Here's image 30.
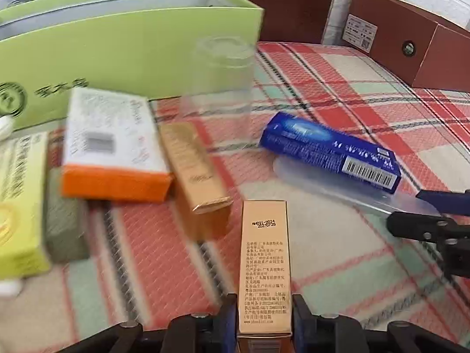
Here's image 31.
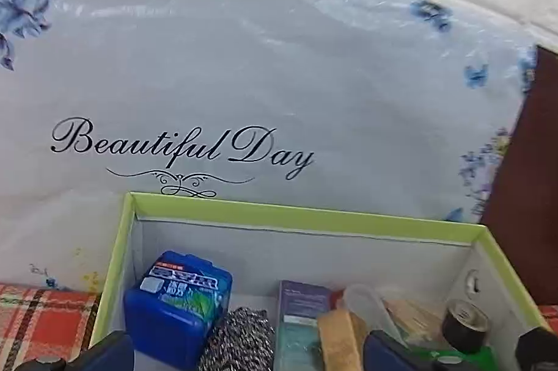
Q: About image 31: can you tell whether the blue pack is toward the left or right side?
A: left
